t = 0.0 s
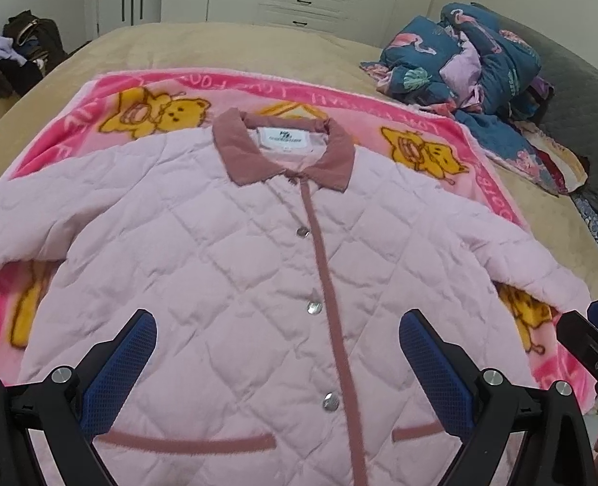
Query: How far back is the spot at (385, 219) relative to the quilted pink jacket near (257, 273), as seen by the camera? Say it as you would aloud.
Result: Ninety-seven millimetres.
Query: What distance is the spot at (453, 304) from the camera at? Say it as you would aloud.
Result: Three hundred twenty-one millimetres.
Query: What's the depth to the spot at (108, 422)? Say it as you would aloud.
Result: Sixty-one millimetres.
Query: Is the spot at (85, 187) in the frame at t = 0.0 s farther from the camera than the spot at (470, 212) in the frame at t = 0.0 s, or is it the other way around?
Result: The spot at (470, 212) in the frame at t = 0.0 s.
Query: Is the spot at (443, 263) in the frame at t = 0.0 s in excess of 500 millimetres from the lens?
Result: No.
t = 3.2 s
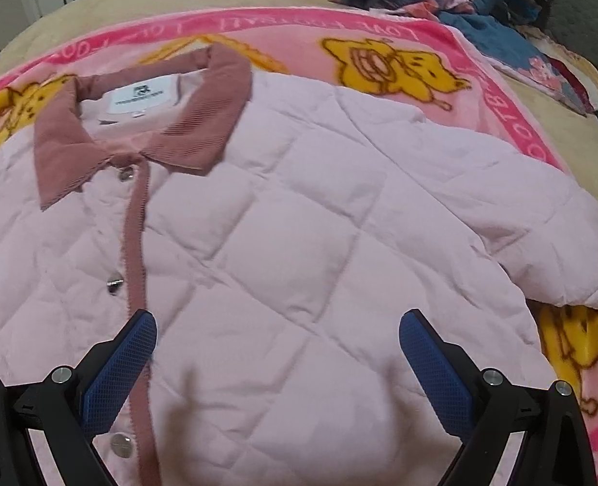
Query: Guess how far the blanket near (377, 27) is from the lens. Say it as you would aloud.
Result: Four hundred twenty-eight millimetres.
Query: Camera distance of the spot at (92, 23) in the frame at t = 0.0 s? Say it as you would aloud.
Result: One thousand eight hundred seventy-seven millimetres.
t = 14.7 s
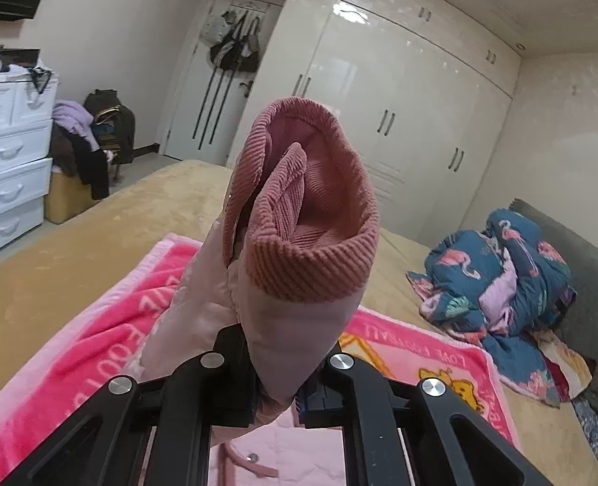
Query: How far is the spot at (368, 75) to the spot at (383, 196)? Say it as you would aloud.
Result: One thousand one hundred millimetres.
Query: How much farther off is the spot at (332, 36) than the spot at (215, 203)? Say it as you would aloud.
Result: Nine hundred twenty-six millimetres.
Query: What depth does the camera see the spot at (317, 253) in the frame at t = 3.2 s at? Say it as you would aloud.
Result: One hundred seventy-seven millimetres.
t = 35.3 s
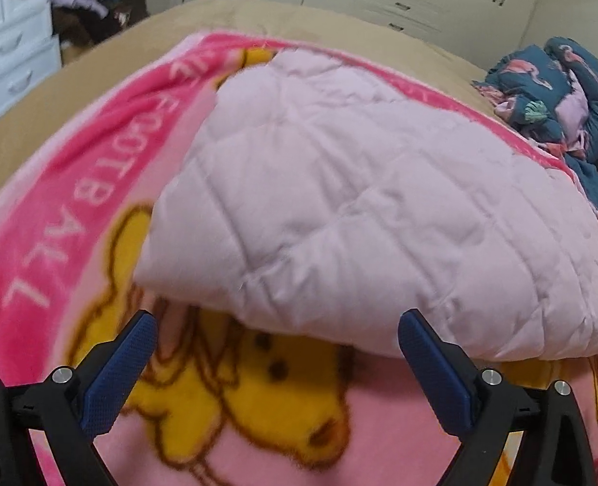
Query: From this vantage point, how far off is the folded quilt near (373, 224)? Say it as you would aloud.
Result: One hundred fifty millimetres.
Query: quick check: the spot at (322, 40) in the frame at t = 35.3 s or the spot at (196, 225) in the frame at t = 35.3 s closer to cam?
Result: The spot at (196, 225) in the frame at t = 35.3 s.
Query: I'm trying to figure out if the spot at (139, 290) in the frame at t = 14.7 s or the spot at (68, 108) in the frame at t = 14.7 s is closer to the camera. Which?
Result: The spot at (139, 290) in the frame at t = 14.7 s.
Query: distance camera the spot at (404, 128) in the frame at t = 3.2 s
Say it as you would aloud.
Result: Two hundred thirty-four millimetres.
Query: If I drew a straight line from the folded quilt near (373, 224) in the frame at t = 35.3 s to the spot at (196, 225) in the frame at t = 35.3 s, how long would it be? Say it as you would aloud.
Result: Ninety millimetres.
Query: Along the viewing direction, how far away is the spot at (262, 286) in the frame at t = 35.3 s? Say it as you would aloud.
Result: One hundred forty-one millimetres.
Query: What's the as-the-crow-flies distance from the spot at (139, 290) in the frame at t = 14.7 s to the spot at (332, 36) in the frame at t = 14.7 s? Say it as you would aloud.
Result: Two thousand four hundred fifty-two millimetres.
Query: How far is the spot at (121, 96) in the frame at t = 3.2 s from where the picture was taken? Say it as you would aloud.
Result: Two hundred forty-five millimetres.
